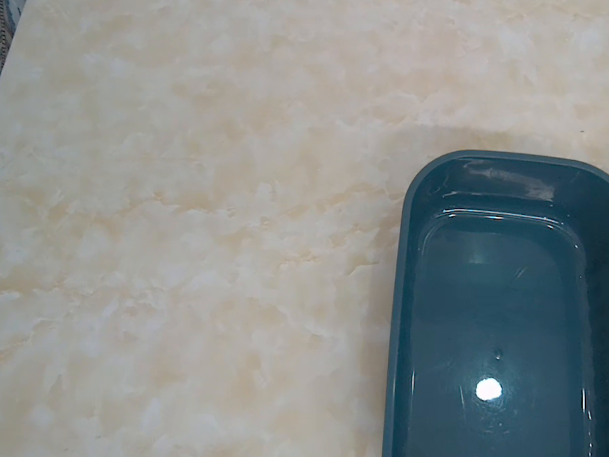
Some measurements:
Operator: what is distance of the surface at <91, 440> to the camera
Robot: 35.1 cm.
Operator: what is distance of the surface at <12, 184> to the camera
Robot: 43.7 cm.
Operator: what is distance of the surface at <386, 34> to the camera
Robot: 44.7 cm.
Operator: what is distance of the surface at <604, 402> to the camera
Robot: 28.9 cm.
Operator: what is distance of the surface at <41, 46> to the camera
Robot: 49.0 cm.
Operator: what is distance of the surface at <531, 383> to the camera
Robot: 31.1 cm.
